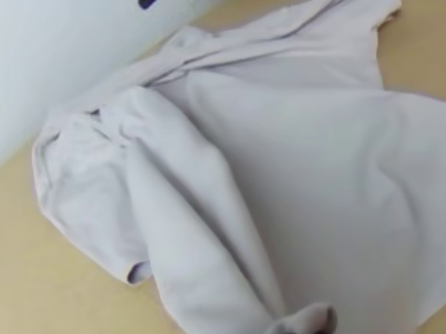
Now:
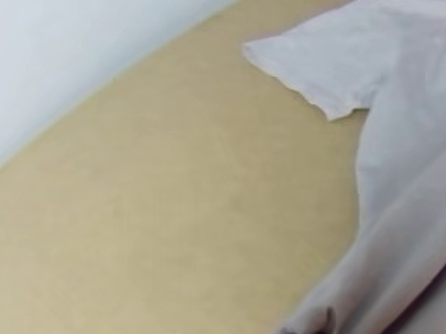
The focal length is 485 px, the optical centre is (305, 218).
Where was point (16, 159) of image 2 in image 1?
out of view
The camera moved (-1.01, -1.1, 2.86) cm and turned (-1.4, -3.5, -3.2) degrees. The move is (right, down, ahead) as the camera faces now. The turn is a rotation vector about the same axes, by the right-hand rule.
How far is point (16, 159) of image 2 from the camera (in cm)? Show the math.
In image 1: out of view, so can't triangulate
Depth ~ 51.8 cm
